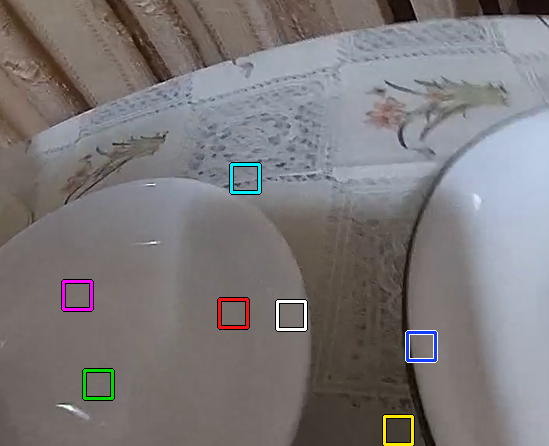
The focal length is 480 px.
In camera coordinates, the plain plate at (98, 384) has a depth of 6.4 in.
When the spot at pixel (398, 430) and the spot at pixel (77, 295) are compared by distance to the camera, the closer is the spot at pixel (398, 430).
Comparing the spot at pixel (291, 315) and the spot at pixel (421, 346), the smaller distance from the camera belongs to the spot at pixel (421, 346).
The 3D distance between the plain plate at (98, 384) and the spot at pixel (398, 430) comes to 4.3 in.
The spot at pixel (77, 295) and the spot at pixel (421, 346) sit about 5.8 in from each other.
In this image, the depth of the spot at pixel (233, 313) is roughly 5.9 in.
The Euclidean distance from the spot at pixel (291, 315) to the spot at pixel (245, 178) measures 4.7 in.
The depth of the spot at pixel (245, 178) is 9.2 in.
